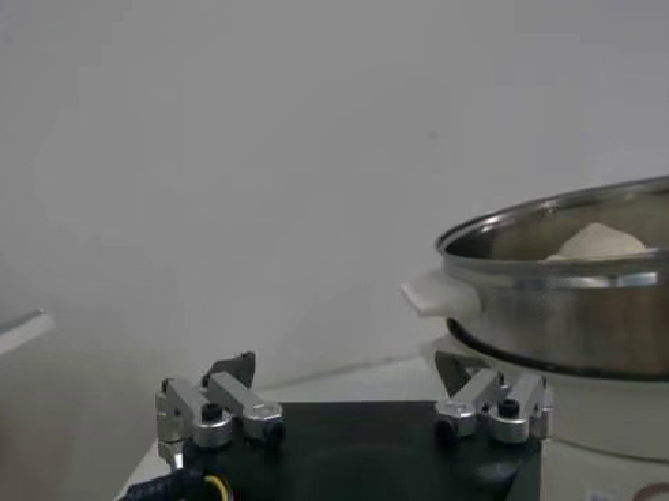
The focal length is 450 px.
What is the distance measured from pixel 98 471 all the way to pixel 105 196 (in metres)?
0.49

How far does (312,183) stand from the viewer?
0.68 metres

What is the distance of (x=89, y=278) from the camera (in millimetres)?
720

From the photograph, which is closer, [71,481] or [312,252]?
[312,252]

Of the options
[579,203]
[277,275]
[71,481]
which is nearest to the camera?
[579,203]

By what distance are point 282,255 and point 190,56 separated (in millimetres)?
324

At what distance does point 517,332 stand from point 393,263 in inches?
15.50

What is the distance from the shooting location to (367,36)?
64.2 cm

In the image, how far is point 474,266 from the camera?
31.8 cm

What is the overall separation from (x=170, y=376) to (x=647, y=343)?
68.3cm

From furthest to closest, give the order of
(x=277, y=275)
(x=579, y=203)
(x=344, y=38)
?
(x=277, y=275) → (x=344, y=38) → (x=579, y=203)

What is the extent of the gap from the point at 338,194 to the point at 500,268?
0.41 m

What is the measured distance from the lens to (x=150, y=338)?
732mm

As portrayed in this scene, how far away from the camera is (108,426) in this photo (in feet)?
2.50

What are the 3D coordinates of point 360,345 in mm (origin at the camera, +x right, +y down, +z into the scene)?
(41, 151, 717)

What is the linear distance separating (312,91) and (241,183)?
6.72 inches

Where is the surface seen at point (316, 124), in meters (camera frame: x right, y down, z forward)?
(-0.027, -0.185, 0.664)

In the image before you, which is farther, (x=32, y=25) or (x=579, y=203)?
(x=32, y=25)

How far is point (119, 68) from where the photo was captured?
0.66 meters

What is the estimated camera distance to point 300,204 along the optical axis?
0.69m

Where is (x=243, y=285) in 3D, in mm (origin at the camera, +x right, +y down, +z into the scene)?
(-146, 55, 710)

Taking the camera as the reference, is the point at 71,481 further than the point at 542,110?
Yes

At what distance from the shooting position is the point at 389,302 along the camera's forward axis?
2.308ft
